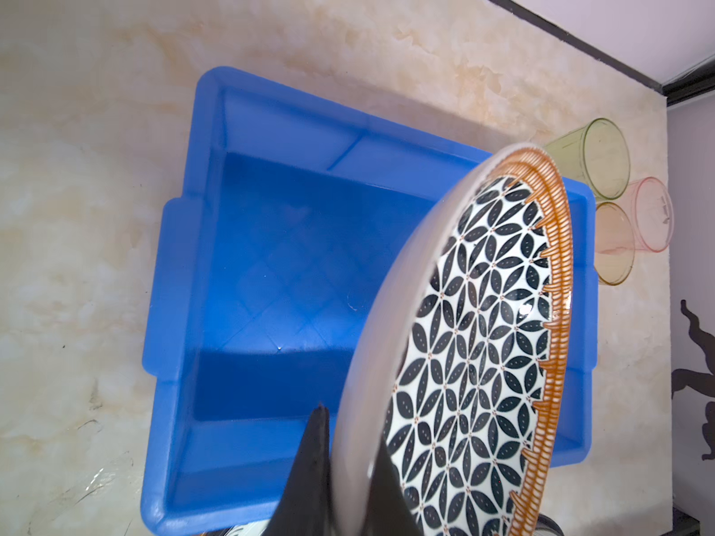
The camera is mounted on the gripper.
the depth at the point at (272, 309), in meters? 0.266 m
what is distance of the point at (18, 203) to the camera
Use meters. 0.195 m
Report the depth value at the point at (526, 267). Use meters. 0.186 m
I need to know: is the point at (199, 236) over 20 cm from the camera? no
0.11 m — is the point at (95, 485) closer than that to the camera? no
